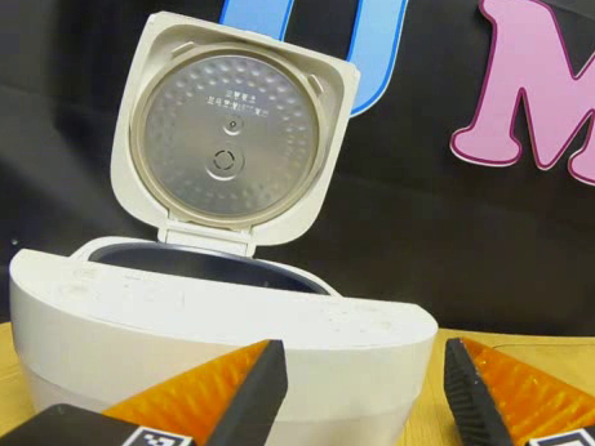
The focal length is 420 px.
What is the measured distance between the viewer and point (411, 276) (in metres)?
0.652

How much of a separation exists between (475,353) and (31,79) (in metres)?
0.806

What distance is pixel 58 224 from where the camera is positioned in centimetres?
67.8

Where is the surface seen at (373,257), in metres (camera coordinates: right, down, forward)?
(0.120, 0.064, 0.652)

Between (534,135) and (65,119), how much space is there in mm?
804

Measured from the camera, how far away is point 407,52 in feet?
1.769

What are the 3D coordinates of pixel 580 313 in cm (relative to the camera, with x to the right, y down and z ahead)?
(51.3, 22.0, 62.9)

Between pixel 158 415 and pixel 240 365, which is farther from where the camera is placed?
pixel 240 365

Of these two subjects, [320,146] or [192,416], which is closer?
[192,416]

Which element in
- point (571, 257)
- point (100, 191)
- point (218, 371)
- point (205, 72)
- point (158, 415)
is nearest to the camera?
point (158, 415)

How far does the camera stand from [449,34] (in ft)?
1.698

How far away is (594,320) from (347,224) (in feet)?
1.741

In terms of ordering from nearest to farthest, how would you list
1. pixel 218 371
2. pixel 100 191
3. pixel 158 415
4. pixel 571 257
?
pixel 158 415 → pixel 218 371 → pixel 571 257 → pixel 100 191

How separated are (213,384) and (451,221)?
0.561 metres

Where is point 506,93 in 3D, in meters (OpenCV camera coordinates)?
(0.309, -0.215, 0.527)

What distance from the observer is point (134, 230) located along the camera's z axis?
28.11 inches

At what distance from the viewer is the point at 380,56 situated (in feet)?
1.791

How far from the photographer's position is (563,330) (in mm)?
645

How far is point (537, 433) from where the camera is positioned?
7.6 centimetres

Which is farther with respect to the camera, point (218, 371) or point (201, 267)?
point (201, 267)

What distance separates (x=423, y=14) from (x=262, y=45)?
0.301 meters

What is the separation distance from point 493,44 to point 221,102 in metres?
0.418

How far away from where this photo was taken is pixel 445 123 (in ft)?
1.845
